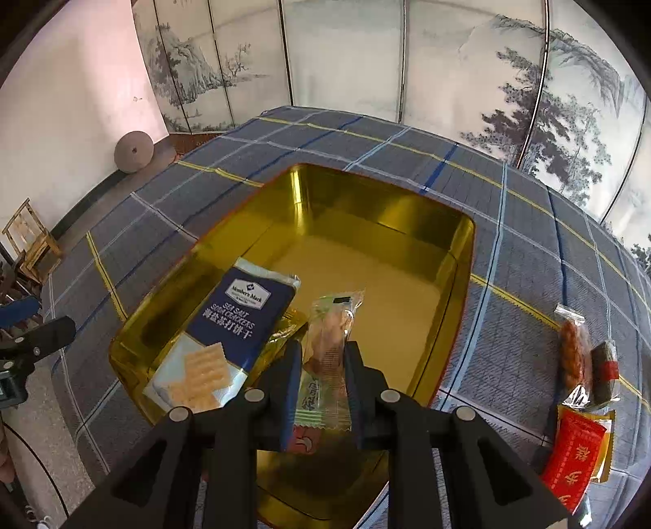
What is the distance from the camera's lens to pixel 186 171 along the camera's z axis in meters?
0.349

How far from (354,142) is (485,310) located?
32.8cm

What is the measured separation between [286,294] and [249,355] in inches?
1.72

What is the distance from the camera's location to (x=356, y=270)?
0.206 m

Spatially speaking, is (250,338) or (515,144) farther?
(515,144)

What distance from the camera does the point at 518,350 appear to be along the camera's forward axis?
151 mm

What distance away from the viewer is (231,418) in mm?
63

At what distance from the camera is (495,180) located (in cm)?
29.9

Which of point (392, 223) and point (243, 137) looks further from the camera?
point (243, 137)

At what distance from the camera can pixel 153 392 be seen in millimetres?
114

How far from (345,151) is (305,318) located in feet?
0.915

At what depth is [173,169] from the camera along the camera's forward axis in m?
0.367

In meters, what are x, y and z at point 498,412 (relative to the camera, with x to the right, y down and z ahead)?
(0.126, 0.092, 0.126)

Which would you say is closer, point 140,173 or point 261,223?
point 261,223

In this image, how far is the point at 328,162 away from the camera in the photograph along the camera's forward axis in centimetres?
32.1

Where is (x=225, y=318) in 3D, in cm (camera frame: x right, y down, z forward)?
(-5.8, 2.3, 14.4)

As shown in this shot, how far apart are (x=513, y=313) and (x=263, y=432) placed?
0.215 meters

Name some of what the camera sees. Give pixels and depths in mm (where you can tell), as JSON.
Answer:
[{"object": "round stone disc", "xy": [133, 151], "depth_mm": 1809}, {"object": "red packet", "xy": [574, 455]}, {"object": "clear green-trimmed snack packet", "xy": [329, 325]}, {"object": "gold tin", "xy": [387, 219], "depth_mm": 224}, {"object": "wooden chair", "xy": [29, 240]}, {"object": "blue soda cracker pack", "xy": [240, 313], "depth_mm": 145}]
